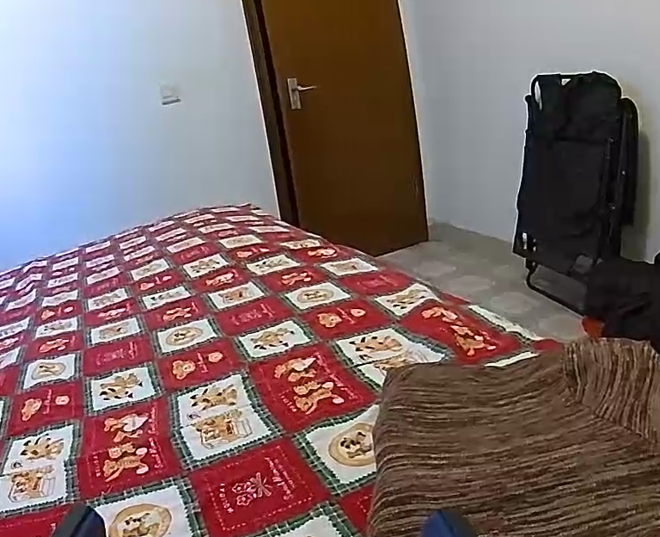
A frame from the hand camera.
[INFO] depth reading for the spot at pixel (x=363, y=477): 0.4 metres
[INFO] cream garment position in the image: can't see any cream garment
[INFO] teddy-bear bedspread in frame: yes
